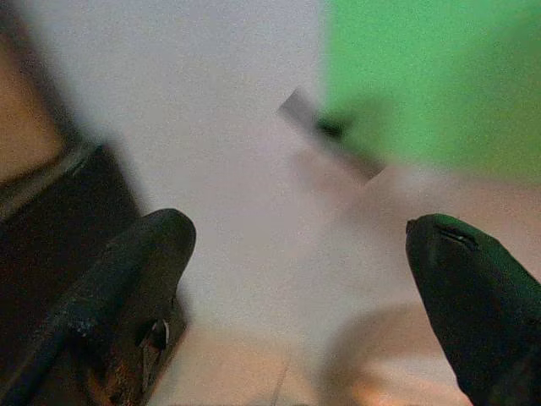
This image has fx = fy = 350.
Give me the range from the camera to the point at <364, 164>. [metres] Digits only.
0.362
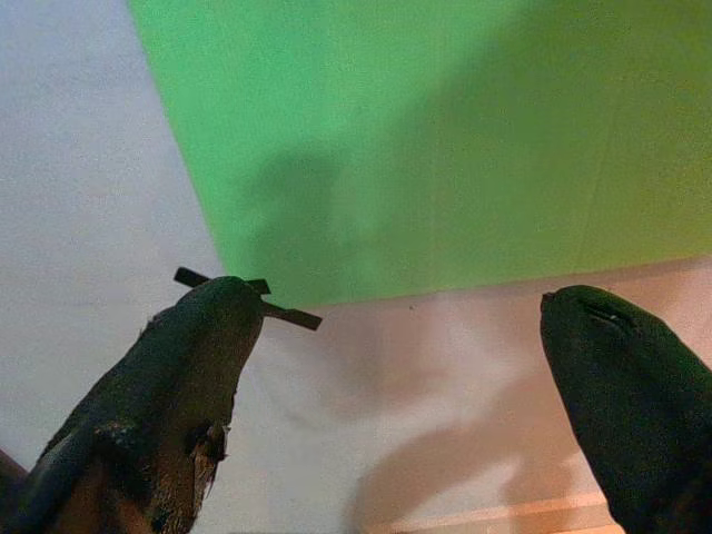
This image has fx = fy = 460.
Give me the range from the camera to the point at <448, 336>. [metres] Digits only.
0.419
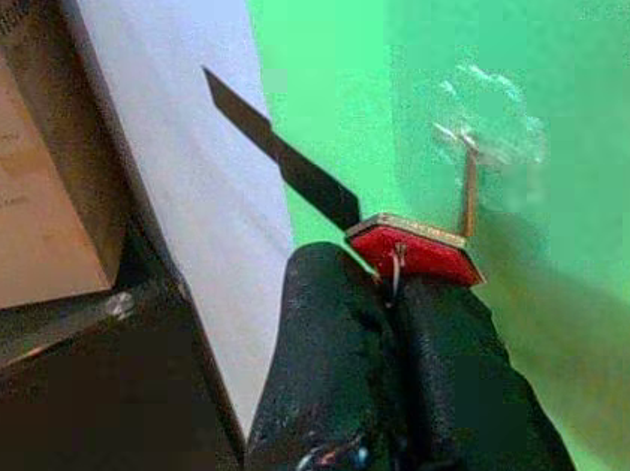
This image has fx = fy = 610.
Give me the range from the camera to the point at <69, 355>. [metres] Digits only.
0.544
